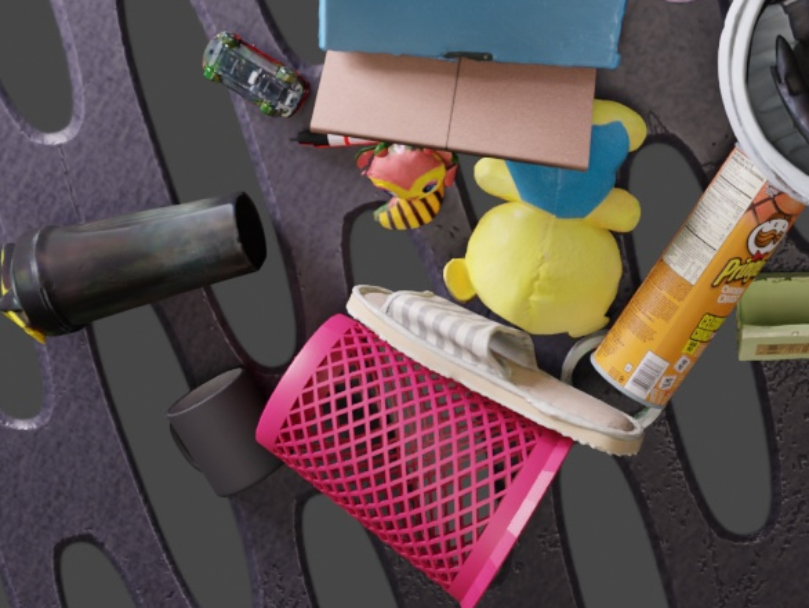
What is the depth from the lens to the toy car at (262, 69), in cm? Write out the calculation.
Opposite edges: (206, 46), (300, 105)
Actual span across the view: about 9.3 cm
Span in the image = sqrt((300 - 206)^2 + (105 - 46)^2) = 111 px
Focal length: about 1270 px
Depth = focal length * actual span / span in the image = 1270 * 9.3 / 111 = 106.4 cm
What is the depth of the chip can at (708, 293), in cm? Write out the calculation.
Opposite edges: (766, 181), (623, 393)
Actual span across the view: about 20.9 cm
Span in the image = sqrt((766 - 623)^2 + (393 - 181)^2) = 256 px
Depth = focal length * actual span / span in the image = 1270 * 20.9 / 256 = 103.7 cm
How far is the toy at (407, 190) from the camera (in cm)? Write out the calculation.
Opposite edges: (357, 163), (457, 164)
Actual span across the view: about 8.3 cm
Span in the image = sqrt((457 - 357)^2 + (164 - 163)^2) = 100 px
Depth = focal length * actual span / span in the image = 1270 * 8.3 / 100 = 105.4 cm
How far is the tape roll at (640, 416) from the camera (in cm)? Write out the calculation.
Opposite edges: (583, 337), (646, 427)
Actual span across the view: about 9.7 cm
Span in the image = sqrt((646 - 583)^2 + (427 - 337)^2) = 110 px
Depth = focal length * actual span / span in the image = 1270 * 9.7 / 110 = 112.0 cm
